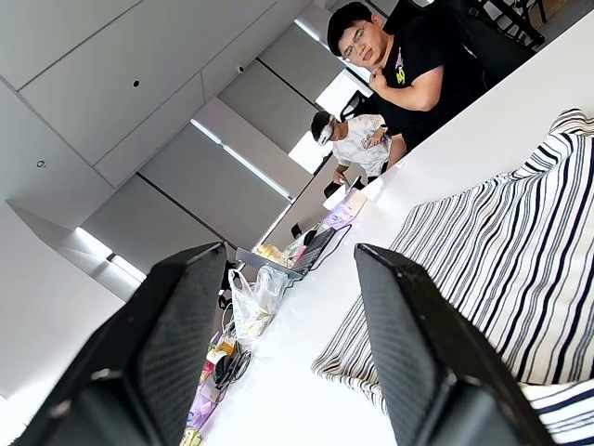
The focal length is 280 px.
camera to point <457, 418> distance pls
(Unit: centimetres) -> approx. 5cm
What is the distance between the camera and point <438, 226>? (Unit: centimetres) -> approx. 40cm
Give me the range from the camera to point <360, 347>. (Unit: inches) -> approx. 14in
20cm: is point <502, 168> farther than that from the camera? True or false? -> true
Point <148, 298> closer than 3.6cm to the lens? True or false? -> false
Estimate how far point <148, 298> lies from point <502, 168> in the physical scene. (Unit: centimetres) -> approx. 44cm
